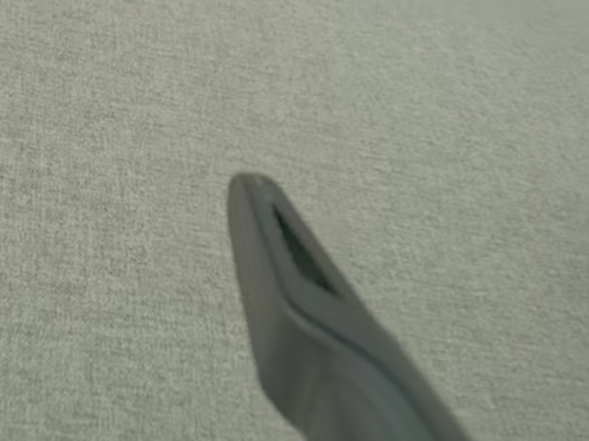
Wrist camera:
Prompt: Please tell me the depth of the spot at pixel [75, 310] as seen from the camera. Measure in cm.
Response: About 18.9 centimeters.

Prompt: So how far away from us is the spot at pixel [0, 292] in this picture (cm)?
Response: 18.2 centimeters.

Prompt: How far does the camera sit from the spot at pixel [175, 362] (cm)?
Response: Estimated at 19.5 centimeters.

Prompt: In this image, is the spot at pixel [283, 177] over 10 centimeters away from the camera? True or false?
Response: true

